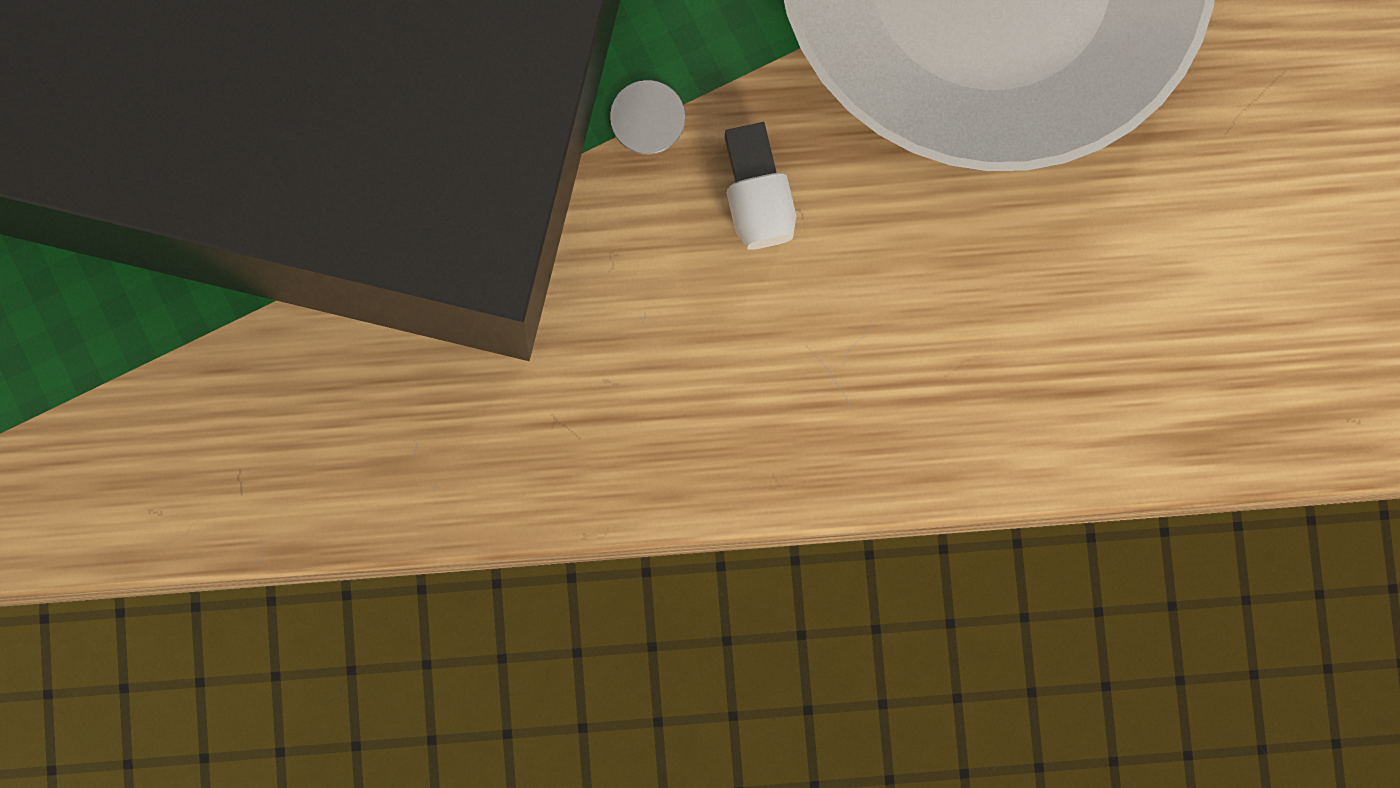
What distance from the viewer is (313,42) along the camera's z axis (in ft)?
2.991

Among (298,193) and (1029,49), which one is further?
(1029,49)

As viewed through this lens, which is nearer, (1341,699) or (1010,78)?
(1010,78)

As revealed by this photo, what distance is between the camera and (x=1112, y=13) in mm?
990

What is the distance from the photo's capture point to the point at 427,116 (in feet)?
2.983

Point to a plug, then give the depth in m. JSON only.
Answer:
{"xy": [758, 190], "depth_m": 0.964}

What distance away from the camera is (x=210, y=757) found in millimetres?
1648

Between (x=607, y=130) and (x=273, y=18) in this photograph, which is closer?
(x=273, y=18)

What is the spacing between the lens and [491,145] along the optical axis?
0.908 metres

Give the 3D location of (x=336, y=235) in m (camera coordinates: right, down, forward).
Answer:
(-0.108, -0.047, 0.903)

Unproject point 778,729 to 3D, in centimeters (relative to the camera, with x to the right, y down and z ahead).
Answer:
(4.3, 18.4, 166.0)

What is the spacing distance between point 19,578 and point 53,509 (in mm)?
24

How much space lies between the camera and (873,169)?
98.5 centimetres

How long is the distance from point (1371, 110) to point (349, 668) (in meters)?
0.818

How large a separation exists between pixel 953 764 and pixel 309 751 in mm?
352

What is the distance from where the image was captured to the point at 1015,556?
66.08 inches

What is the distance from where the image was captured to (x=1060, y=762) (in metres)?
1.662

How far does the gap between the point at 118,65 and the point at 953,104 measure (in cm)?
26.7
